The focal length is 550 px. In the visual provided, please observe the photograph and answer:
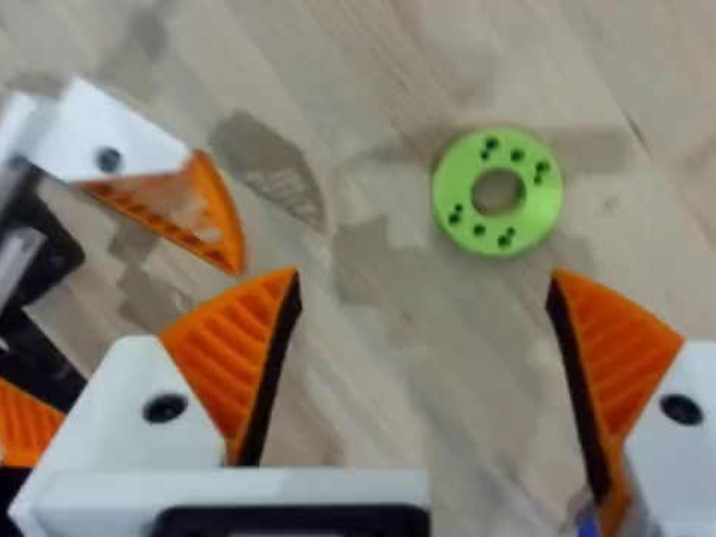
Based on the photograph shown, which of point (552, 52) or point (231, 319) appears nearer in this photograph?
point (231, 319)

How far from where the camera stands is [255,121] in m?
0.394

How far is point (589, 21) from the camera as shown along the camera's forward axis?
351 mm

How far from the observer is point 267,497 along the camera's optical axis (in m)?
0.097

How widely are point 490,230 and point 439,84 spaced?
0.107 m

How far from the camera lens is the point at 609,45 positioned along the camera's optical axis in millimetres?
352

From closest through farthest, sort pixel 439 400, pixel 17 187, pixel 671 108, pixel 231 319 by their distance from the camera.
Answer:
pixel 231 319, pixel 17 187, pixel 671 108, pixel 439 400

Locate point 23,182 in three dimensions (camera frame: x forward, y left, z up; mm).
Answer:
(245, 141, 37)

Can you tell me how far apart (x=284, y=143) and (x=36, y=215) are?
0.195 metres

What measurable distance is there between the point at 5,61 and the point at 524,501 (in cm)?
50.9

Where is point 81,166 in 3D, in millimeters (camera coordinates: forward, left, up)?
(234, 112, 42)

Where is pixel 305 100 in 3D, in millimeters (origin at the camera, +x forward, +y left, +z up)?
(387, 37, 118)

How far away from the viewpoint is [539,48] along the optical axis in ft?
1.176

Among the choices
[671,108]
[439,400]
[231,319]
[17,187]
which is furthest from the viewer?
[439,400]

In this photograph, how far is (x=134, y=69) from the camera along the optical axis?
397 mm

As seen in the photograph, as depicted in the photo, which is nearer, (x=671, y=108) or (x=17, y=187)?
(x=17, y=187)

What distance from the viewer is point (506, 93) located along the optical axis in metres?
0.368

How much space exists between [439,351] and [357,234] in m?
0.109

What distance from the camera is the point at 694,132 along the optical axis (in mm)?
356

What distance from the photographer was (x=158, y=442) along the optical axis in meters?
0.114

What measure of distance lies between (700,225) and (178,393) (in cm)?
37.8

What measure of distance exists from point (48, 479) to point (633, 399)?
0.405ft

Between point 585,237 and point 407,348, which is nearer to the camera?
point 585,237
